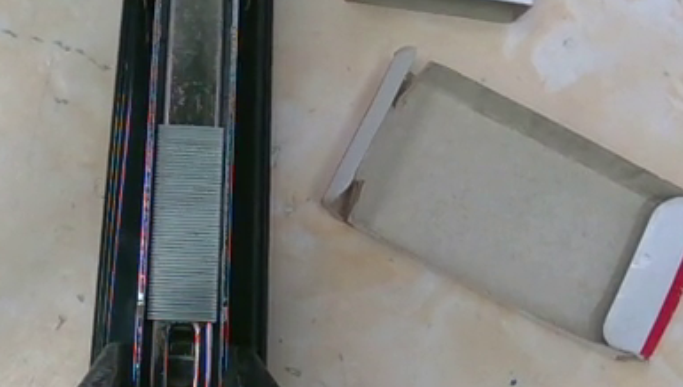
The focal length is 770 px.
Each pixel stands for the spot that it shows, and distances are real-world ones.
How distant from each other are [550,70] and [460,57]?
0.069ft

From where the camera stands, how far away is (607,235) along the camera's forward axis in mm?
182

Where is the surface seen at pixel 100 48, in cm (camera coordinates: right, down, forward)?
(-5.5, -3.3, 17.0)

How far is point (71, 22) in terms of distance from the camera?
17.0 centimetres

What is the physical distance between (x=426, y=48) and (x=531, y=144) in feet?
0.10

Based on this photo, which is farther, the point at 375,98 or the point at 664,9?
the point at 664,9

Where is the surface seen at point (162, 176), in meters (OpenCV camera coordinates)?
(-0.032, -0.003, 0.135)

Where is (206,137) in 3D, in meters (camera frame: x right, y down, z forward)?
(-0.025, -0.010, 0.138)

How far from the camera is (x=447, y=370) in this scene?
17.1cm

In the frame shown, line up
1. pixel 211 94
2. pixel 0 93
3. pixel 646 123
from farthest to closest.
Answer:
1. pixel 646 123
2. pixel 0 93
3. pixel 211 94

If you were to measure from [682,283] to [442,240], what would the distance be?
0.163 feet

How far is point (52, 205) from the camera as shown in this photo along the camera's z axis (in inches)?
6.35

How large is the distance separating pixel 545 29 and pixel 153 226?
10.7cm

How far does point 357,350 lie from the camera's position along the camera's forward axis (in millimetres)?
168

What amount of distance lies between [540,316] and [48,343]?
10.7 cm

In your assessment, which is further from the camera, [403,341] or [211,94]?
[403,341]

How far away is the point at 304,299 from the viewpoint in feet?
0.55

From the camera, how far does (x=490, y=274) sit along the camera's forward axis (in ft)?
0.58

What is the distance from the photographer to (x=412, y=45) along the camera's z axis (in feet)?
0.60

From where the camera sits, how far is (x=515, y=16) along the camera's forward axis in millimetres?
186

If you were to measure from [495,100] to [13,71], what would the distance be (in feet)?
0.36

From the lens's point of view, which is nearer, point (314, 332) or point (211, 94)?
point (211, 94)

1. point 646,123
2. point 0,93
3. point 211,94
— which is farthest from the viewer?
point 646,123
